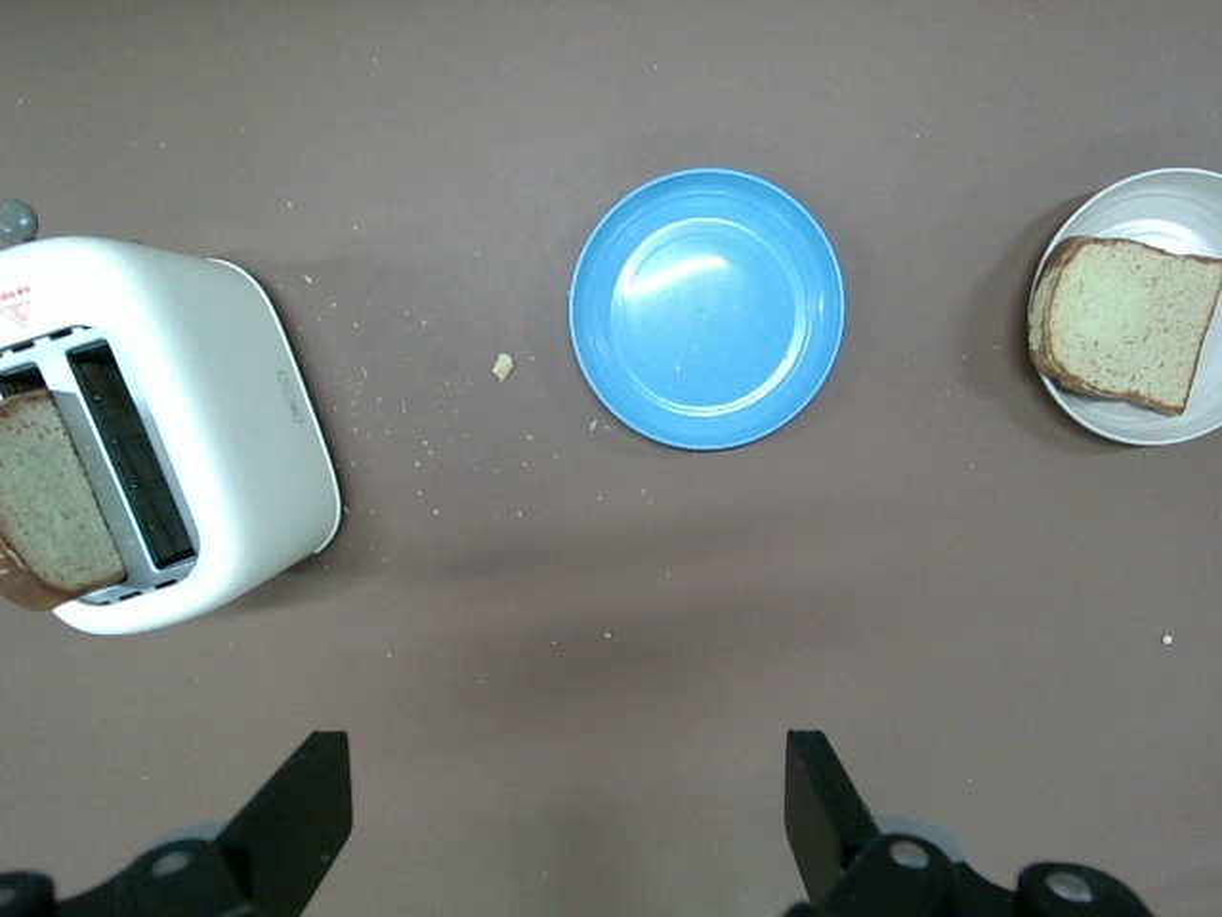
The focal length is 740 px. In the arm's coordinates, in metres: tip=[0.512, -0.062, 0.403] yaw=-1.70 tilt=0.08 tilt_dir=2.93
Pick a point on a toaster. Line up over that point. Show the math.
Toaster: at (159, 348)
Spot straight below the gripper: (607, 457)
Offset right in the picture ≈ -0.240 m
Offset up in the picture ≈ 0.091 m
Picture right, in the arm's axes = (cos(yaw), sin(yaw)) = (cos(-1.70), sin(-1.70)) = (-0.129, -0.992)
Picture up, in the arm's axes = (-sin(yaw), cos(yaw)) = (0.992, -0.129)
Move = offset right × picture right + offset up × picture up = -0.240 × (-0.129, -0.992) + 0.091 × (0.992, -0.129) = (0.121, 0.226) m
New position = tip + move = (0.512, -0.062) + (0.121, 0.226) = (0.633, 0.164) m
Distance to move = √(0.121² + 0.226²) = 0.256 m
Lined up before the move (within 0.02 m)? 0.256 ≥ 0.02, so no
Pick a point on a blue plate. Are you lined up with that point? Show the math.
Blue plate: at (707, 297)
Spot straight below the gripper: (607, 457)
Offset right in the picture ≈ 0.076 m
Offset up in the picture ≈ 0.119 m
Picture right, in the arm's axes = (cos(yaw), sin(yaw)) = (cos(-1.70), sin(-1.70)) = (-0.129, -0.992)
Picture up, in the arm's axes = (-sin(yaw), cos(yaw)) = (0.992, -0.129)
Move = offset right × picture right + offset up × picture up = 0.076 × (-0.129, -0.992) + 0.119 × (0.992, -0.129) = (0.108, -0.091) m
New position = tip + move = (0.512, -0.062) + (0.108, -0.091) = (0.620, -0.153) m
Distance to move = √(0.108² + (-0.091)²) = 0.141 m
Lined up (within 0.02 m)? 0.141 ≥ 0.02, so no
